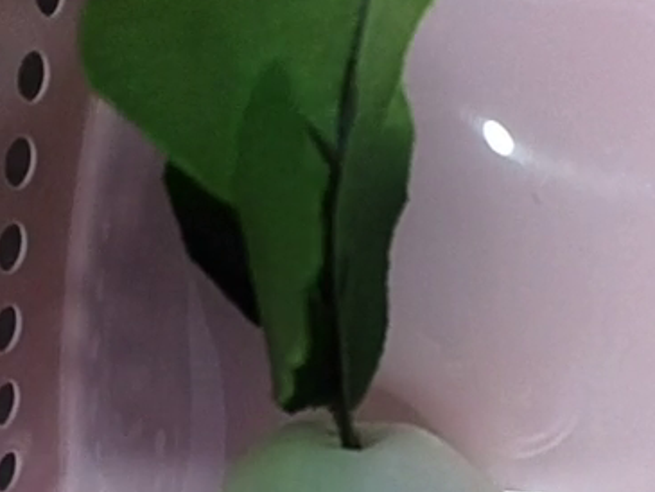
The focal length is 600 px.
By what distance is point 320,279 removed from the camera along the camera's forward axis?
0.084 m

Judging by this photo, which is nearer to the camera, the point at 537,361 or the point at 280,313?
the point at 280,313

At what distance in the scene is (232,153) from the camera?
0.084m

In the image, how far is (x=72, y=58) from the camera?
0.102 meters

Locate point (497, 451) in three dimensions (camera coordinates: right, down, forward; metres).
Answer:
(0.034, 0.041, 0.112)

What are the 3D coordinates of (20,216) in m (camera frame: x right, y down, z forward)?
(-0.054, -0.006, 0.098)

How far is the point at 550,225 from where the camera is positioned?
0.349ft

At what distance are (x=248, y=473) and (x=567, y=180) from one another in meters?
0.076

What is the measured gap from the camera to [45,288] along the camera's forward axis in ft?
0.360

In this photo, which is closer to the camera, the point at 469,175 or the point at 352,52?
the point at 352,52

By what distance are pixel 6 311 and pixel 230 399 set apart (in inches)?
1.84

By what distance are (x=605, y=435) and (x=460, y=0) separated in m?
0.090

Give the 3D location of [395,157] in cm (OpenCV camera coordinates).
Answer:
(1.0, -1.3, 8.7)

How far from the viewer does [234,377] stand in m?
0.116

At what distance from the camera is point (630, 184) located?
0.104m

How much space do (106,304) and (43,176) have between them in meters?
0.029

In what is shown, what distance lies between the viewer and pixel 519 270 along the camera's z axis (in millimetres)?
108

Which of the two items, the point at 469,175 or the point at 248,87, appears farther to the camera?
the point at 469,175

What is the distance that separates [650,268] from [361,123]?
0.066 meters

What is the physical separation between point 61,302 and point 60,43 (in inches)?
2.02

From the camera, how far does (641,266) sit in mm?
105
